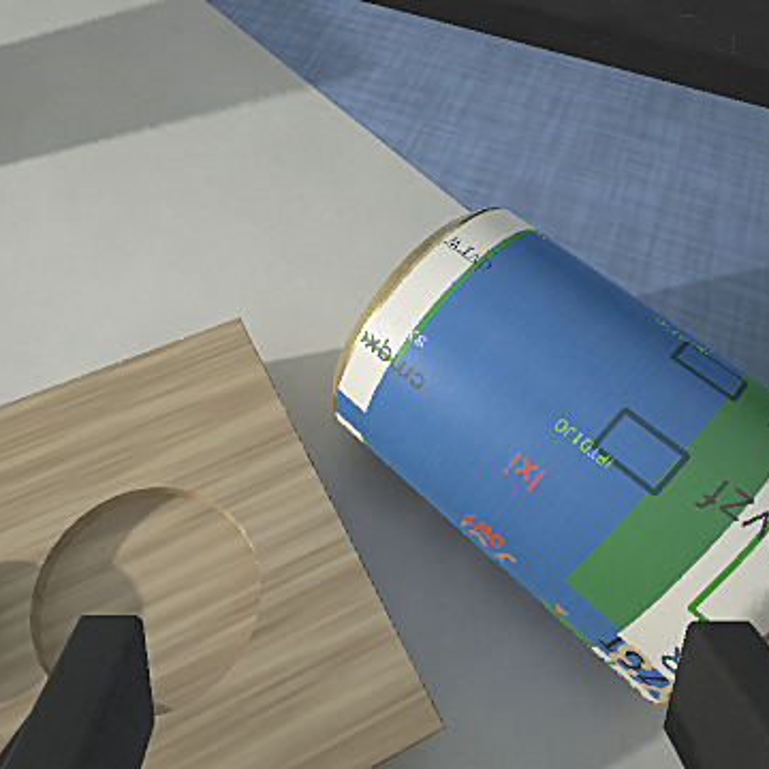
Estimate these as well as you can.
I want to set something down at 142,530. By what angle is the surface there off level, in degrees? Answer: 0
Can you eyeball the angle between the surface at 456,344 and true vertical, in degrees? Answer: 59
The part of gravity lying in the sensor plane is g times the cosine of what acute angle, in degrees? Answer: 59
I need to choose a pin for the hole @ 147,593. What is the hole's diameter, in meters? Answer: 0.05
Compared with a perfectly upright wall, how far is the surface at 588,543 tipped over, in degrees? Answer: 34
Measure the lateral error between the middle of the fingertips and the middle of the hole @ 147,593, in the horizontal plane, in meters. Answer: 0.06
